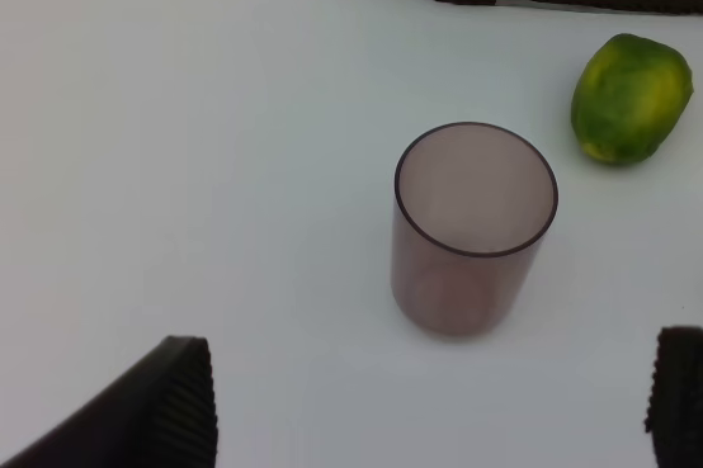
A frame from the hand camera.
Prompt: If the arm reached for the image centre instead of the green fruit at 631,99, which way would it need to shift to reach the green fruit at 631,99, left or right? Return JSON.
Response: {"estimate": "right"}

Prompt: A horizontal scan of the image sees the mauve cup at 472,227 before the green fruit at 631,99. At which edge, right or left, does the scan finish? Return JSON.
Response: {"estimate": "right"}

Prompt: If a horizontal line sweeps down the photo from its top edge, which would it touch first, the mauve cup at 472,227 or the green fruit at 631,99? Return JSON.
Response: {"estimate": "the green fruit"}

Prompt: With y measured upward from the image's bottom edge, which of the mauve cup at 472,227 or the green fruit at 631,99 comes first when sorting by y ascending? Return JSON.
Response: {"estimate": "the mauve cup"}

